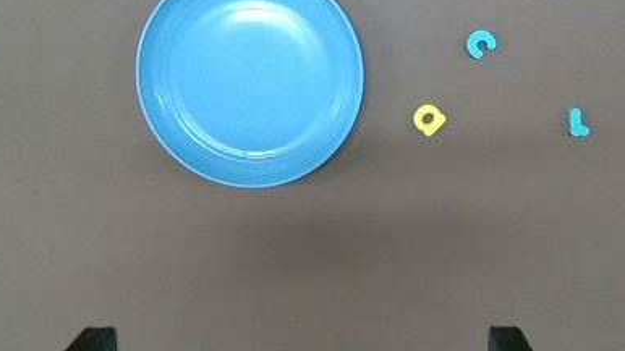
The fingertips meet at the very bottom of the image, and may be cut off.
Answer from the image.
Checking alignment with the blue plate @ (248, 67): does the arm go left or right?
Left
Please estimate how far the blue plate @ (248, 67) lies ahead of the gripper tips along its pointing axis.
40.1 centimeters
